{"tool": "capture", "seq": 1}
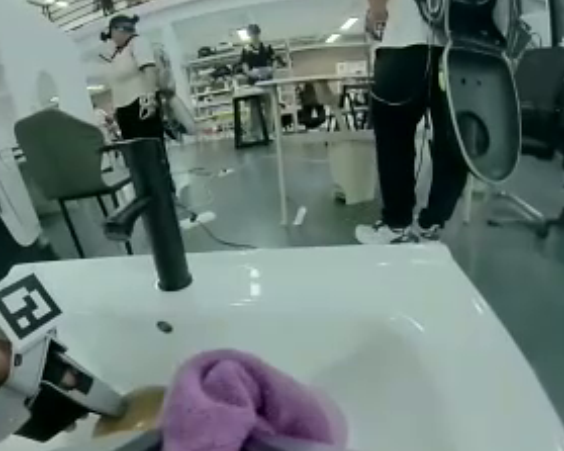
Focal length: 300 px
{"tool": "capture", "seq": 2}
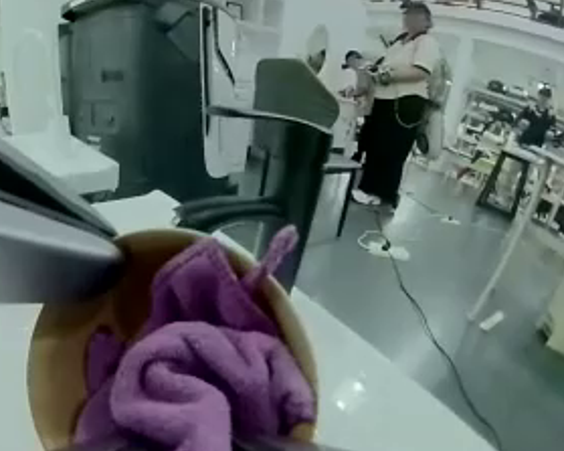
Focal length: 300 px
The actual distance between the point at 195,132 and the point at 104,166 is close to 26.6 inches.
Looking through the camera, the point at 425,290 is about 53.0 inches away.
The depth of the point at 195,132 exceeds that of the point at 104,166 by 24.7 inches.
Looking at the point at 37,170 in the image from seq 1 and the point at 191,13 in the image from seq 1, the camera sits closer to the point at 37,170 in the image from seq 1.
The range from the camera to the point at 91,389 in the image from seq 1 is 8.6 inches.
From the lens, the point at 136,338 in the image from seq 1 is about 11.5 inches away.
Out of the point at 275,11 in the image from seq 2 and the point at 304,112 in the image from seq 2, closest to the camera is the point at 304,112 in the image from seq 2.
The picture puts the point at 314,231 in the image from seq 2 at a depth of 65.0 inches.
